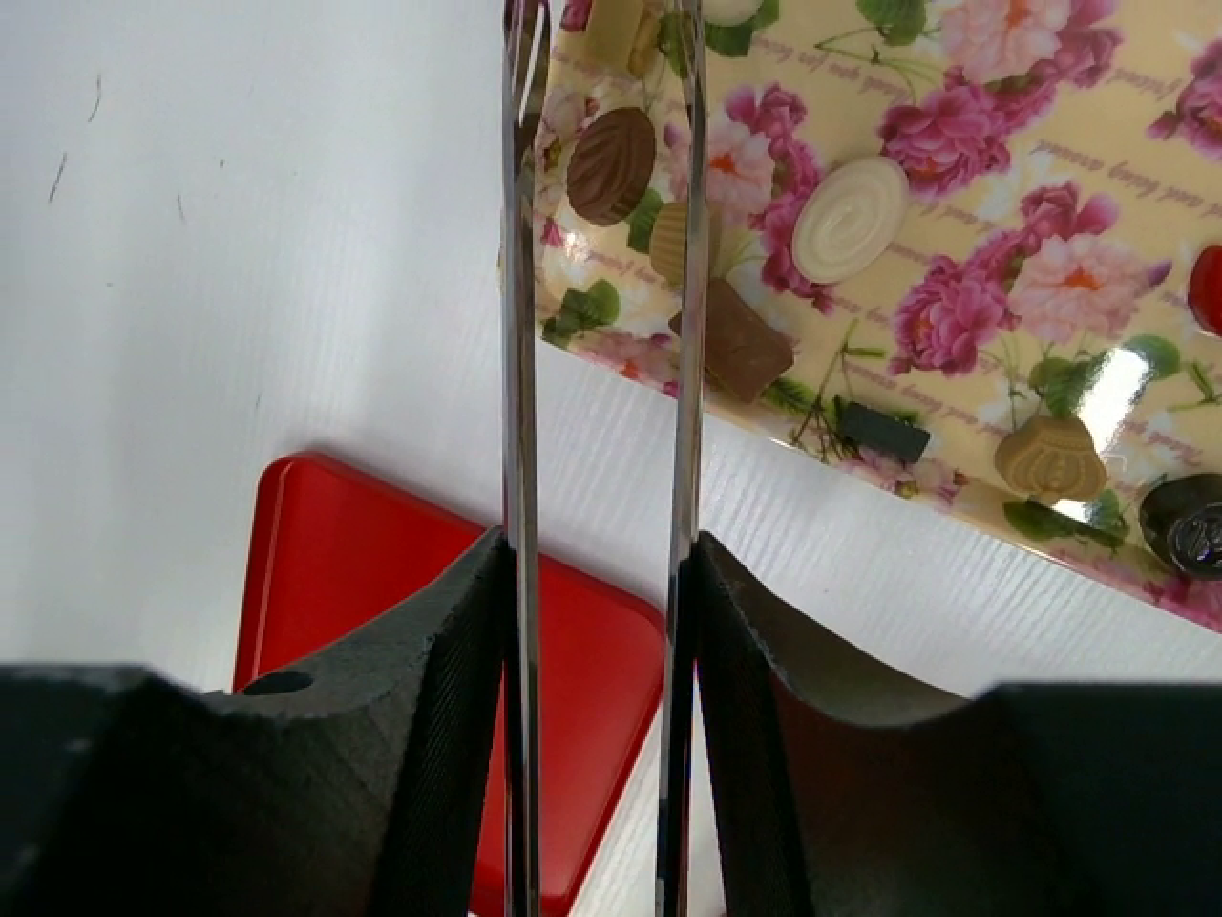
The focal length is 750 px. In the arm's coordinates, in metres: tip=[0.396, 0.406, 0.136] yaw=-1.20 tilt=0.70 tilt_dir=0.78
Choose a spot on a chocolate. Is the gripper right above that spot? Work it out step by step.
Chocolate: pixel (617, 148)
Going straight down, the gripper lands at: (712, 433)
Gap right in the picture ≈ -0.029 m
Gap up in the picture ≈ 0.090 m
Picture right, in the arm's axes = (cos(yaw), sin(yaw)) = (cos(-1.20), sin(-1.20)) = (0.362, -0.932)
Picture up, in the arm's axes = (-sin(yaw), cos(yaw)) = (0.932, 0.362)
Move = gap right · picture right + gap up · picture up = -0.029 · (0.362, -0.932) + 0.090 · (0.932, 0.362) = (0.073, 0.060) m
New position = tip + move = (0.396, 0.406) + (0.073, 0.060) = (0.469, 0.466) m
Distance to move = √(0.073² + 0.060²) = 0.094 m
Lined up (within 0.02 m)? 0.094 ≥ 0.02, so no
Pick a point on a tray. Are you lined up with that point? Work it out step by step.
Tray: pixel (1051, 128)
Going straight down, the gripper lands at: (712, 433)
Gap right in the picture ≈ 0.090 m
Gap up in the picture ≈ 0.092 m
Picture right, in the arm's axes = (cos(yaw), sin(yaw)) = (cos(-1.20), sin(-1.20)) = (0.362, -0.932)
Picture up, in the arm's axes = (-sin(yaw), cos(yaw)) = (0.932, 0.362)
Move = gap right · picture right + gap up · picture up = 0.090 · (0.362, -0.932) + 0.092 · (0.932, 0.362) = (0.118, -0.051) m
New position = tip + move = (0.396, 0.406) + (0.118, -0.051) = (0.514, 0.355) m
Distance to move = √(0.118² + (-0.051)²) = 0.129 m
Lined up (within 0.02 m)? 0.129 ≥ 0.02, so no
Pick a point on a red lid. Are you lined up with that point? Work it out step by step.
Red lid: pixel (346, 545)
Going straight down, the gripper lands at: (712, 433)
Gap right in the picture ≈ -0.155 m
Gap up in the picture ≈ -0.060 m
Picture right, in the arm's axes = (cos(yaw), sin(yaw)) = (cos(-1.20), sin(-1.20)) = (0.362, -0.932)
Picture up, in the arm's axes = (-sin(yaw), cos(yaw)) = (0.932, 0.362)
Move = gap right · picture right + gap up · picture up = -0.155 · (0.362, -0.932) + (-0.060) · (0.932, 0.362) = (-0.112, 0.123) m
New position = tip + move = (0.396, 0.406) + (-0.112, 0.123) = (0.284, 0.529) m
Distance to move = √((-0.112)² + 0.123²) = 0.166 m
Lined up (within 0.02 m)? 0.166 ≥ 0.02, so no
